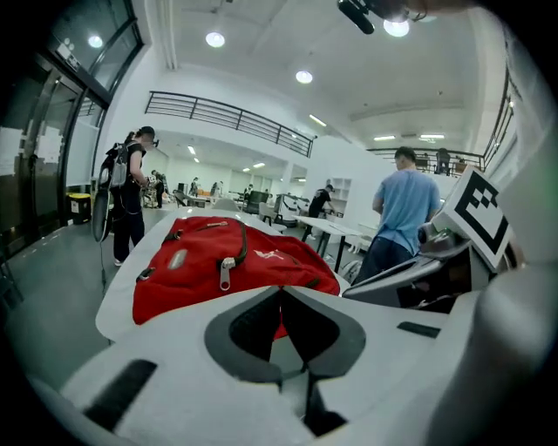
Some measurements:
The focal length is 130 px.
Looking at this photo, what's the depth of the point at (347, 195)? In centimeters, please. Round it. Format: JSON
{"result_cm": 349}
The backpack at (227, 261) or the point at (205, 124), farther from camera? Format: JSON
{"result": "point at (205, 124)"}
How far do you reckon the point at (291, 159) is from the point at (327, 183)? In centimeters, please. Round it. Format: JSON
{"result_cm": 169}
From the camera, how far is the point at (196, 226)? In centimeters, please. Round it. Format: JSON
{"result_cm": 29}
